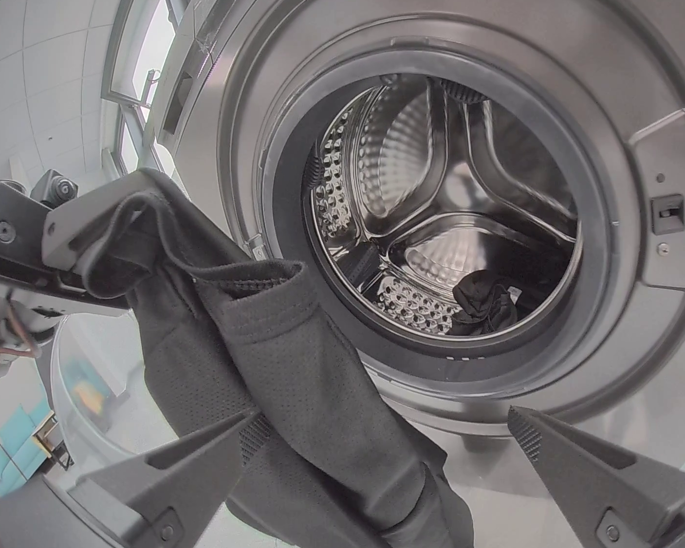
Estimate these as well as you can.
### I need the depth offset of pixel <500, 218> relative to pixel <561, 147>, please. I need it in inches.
about 11.0 inches

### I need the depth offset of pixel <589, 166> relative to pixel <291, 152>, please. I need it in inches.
about -5.4 inches

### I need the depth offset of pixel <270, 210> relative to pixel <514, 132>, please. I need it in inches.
about -1.8 inches

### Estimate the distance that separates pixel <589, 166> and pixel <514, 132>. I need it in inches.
about 12.1 inches

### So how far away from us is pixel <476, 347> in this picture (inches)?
about 10.4 inches

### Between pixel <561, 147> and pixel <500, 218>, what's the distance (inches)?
about 12.7 inches

